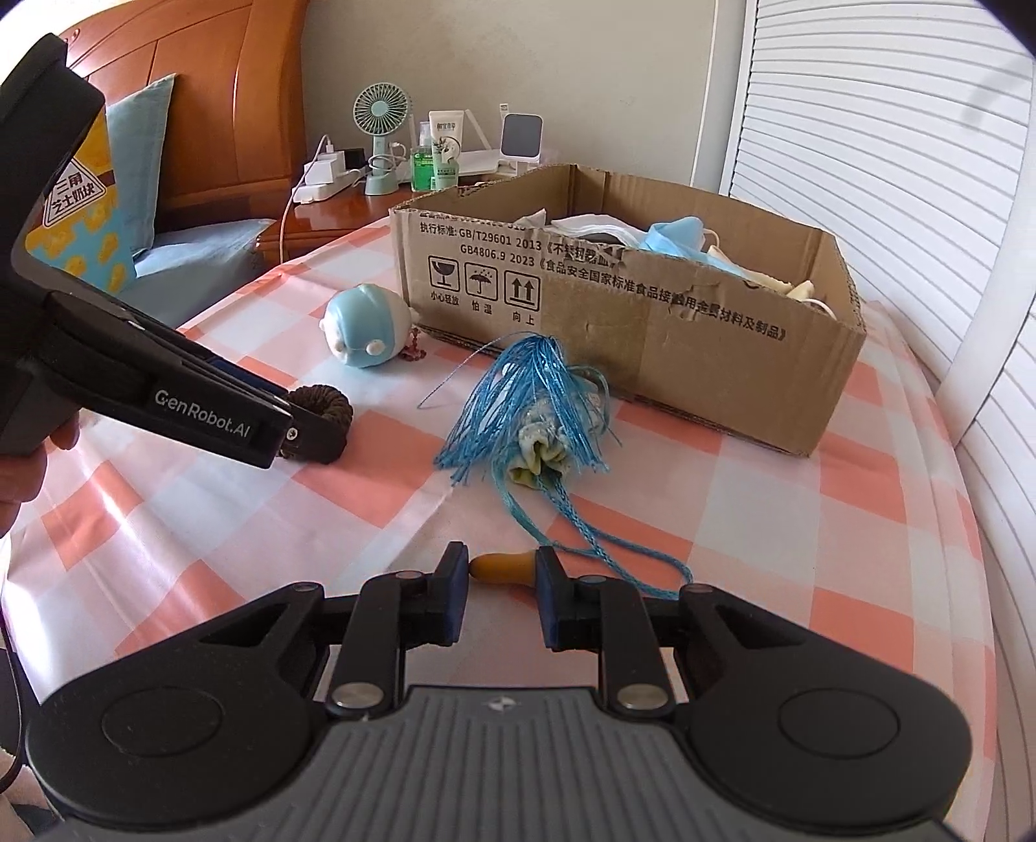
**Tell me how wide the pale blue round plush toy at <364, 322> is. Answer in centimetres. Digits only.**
4.8

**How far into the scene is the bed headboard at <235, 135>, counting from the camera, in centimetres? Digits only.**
66.5

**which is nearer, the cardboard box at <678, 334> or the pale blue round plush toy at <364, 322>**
cardboard box

